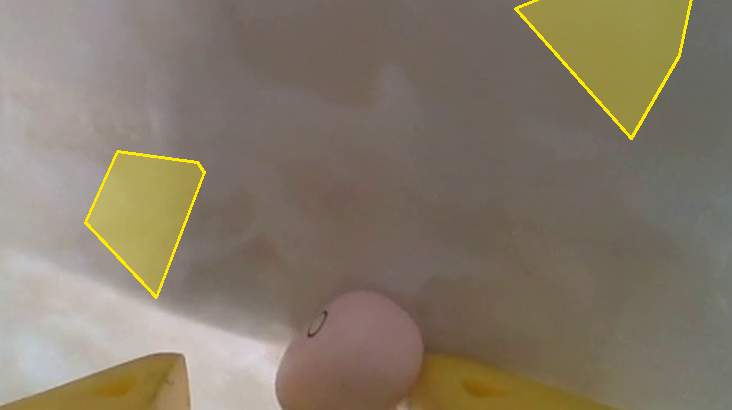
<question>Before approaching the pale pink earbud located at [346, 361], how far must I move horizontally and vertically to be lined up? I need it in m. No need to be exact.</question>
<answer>right by 0.01 metres; up by 0.01 metres</answer>
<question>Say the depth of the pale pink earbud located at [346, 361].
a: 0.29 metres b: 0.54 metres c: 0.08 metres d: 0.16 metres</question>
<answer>c</answer>
